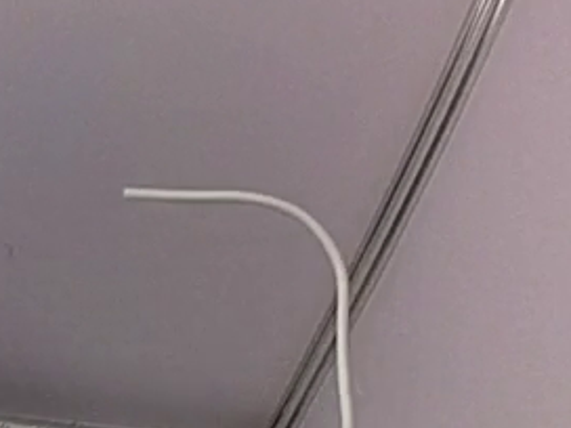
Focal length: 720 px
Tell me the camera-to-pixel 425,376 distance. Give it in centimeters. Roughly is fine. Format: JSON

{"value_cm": 80}

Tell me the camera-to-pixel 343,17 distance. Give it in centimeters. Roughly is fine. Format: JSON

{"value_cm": 78}

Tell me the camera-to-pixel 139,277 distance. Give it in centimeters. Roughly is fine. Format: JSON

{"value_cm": 85}

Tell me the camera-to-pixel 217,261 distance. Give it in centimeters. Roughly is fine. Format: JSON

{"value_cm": 87}

